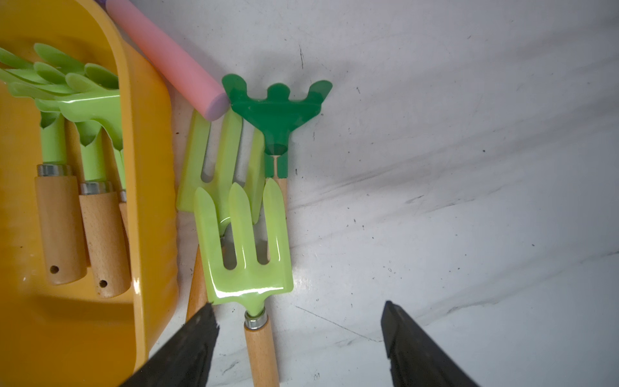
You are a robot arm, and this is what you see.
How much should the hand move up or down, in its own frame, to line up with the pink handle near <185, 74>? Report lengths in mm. up: 90 millimetres
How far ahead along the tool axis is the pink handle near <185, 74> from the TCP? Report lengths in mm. 112 millimetres
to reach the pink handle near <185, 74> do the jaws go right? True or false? false
